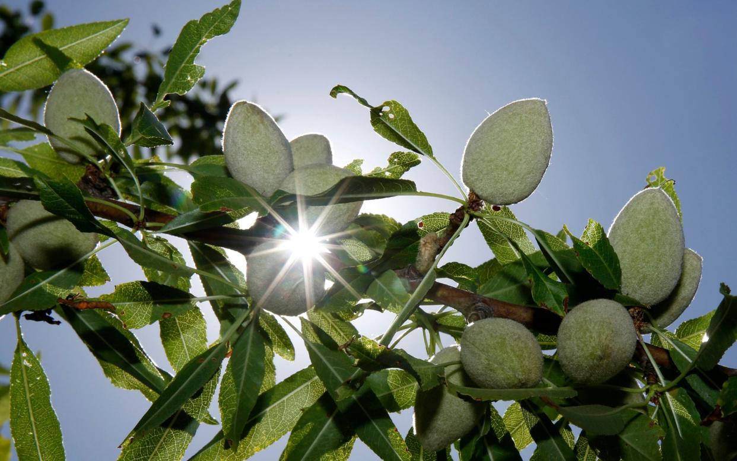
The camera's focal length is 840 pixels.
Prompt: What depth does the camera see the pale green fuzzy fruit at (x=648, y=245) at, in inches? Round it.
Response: 11 in.

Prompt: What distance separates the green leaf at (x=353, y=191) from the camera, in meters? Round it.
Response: 0.25 m.

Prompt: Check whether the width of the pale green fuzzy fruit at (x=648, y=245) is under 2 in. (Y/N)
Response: Y.

